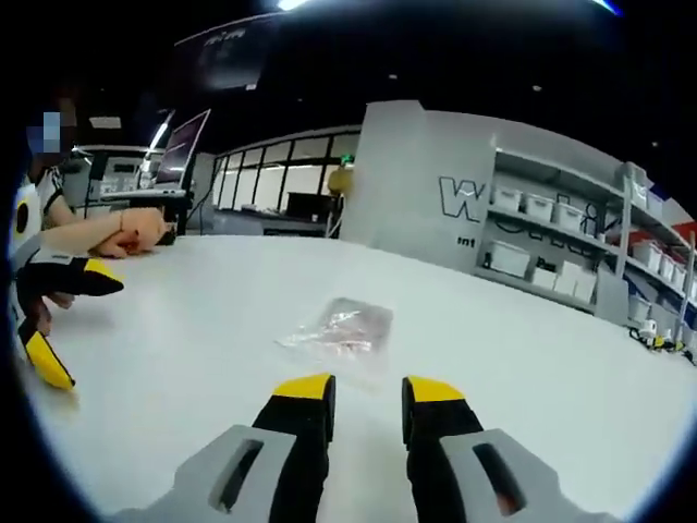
In the actual world, the spot at pixel (500,393) is how far from the spot at pixel (477,168)? Measure in metres. Format: JSON
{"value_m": 2.71}
In the actual world, the spot at pixel (259,179) is how far from the spot at pixel (367,219)? Measure in metres. Format: JSON
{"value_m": 3.14}
In the actual world, the spot at pixel (405,183) is how far from the spot at pixel (245,88)? Measure in metres. Format: JSON
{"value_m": 2.42}
Okay, the spot at pixel (477,168) versus the spot at pixel (259,179): which one's closer to the camera? Format: JSON
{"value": "spot at pixel (477,168)"}
Compare the spot at pixel (303,195) with the spot at pixel (245,88): which one is closer to the camera? Format: JSON
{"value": "spot at pixel (245,88)"}
Let me know the depth of the spot at pixel (367,219). Measure in metres. Format: JSON
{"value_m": 2.76}
Estimate the distance between the camera and the spot at pixel (405,183). Measure in metres. Format: JSON
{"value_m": 2.59}
